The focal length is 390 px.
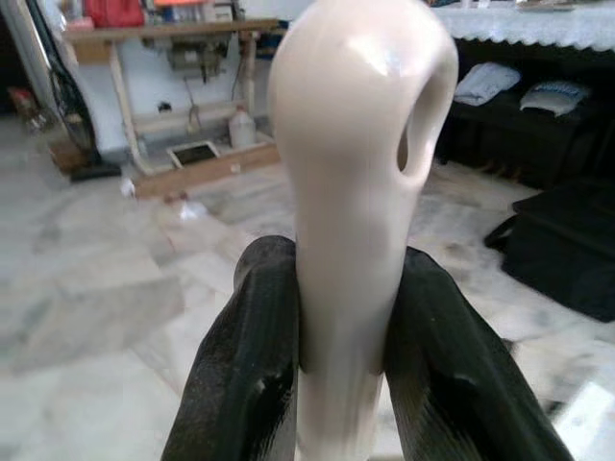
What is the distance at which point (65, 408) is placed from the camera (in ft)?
2.943

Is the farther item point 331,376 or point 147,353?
point 147,353

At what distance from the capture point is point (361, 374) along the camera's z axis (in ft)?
0.273

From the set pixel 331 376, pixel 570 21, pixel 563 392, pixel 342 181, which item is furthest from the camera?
pixel 570 21

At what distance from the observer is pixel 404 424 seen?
2.80 inches

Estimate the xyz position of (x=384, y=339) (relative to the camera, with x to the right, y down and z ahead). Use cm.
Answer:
(1.5, 2.3, 8.1)

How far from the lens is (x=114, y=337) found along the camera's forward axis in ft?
3.478

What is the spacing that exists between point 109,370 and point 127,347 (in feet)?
0.241

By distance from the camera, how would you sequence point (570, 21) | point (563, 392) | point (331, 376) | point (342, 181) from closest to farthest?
point (342, 181), point (331, 376), point (563, 392), point (570, 21)

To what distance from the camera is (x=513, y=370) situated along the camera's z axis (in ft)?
0.198

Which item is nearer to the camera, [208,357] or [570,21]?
[208,357]

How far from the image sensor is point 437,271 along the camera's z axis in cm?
7.5

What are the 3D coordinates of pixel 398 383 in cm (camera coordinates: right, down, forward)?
(1.7, 3.0, 7.5)

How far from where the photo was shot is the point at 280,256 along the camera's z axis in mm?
79

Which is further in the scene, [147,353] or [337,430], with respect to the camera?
[147,353]

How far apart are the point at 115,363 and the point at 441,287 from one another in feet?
3.643

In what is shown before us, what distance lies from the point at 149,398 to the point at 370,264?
101.2cm

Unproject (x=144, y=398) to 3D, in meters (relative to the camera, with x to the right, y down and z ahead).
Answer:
(-0.396, 0.400, 0.911)

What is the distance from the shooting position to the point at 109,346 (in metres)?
1.035

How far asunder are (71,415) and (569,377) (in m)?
1.167

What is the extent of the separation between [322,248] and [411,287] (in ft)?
0.064

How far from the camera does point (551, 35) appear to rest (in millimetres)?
1296
